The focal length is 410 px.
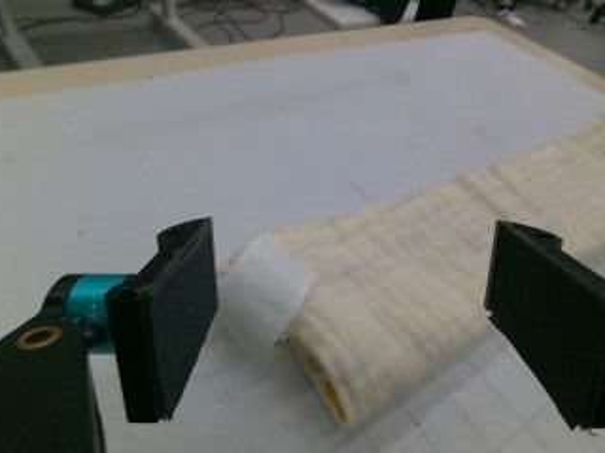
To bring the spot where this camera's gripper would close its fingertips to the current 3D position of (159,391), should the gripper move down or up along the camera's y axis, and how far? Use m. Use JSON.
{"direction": "down", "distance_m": 0.021}

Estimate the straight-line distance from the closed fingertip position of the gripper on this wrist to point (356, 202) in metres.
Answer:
0.132

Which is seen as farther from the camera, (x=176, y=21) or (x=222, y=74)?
(x=176, y=21)

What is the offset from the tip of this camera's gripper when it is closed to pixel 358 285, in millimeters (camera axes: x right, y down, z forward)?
(12, 18, 63)

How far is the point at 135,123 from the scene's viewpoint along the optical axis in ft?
0.878

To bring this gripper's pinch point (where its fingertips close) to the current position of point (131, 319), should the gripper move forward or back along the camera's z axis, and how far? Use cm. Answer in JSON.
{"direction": "back", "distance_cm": 4.6}

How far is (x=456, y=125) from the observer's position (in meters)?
0.319

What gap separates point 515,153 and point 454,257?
153 mm

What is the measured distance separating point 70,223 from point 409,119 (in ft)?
0.787

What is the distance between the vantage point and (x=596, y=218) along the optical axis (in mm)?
229

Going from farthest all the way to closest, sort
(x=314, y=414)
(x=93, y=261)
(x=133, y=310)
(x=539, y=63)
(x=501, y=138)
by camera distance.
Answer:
(x=539, y=63), (x=501, y=138), (x=93, y=261), (x=314, y=414), (x=133, y=310)

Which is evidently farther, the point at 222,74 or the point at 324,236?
the point at 222,74

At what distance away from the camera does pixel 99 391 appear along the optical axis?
0.153m

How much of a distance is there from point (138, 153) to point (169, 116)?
4.4 centimetres

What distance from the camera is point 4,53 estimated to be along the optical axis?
1.515 metres

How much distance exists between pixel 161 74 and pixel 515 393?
32.8 centimetres

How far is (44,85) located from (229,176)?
0.166m

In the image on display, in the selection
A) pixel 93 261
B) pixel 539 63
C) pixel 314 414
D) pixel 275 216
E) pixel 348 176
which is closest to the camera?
pixel 314 414

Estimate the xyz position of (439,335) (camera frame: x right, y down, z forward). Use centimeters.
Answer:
(5.6, 4.5, 16.7)

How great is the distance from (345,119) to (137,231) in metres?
0.170

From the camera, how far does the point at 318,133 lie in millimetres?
287

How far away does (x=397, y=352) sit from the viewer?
0.158 meters

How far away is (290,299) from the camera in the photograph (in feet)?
0.519

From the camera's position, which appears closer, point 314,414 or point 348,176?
point 314,414

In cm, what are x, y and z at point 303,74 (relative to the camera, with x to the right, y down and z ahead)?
(0.1, -12.7, 34.3)

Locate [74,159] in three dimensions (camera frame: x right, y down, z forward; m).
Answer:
(-0.130, -0.039, 0.237)

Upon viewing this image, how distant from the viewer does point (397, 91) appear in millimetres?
344
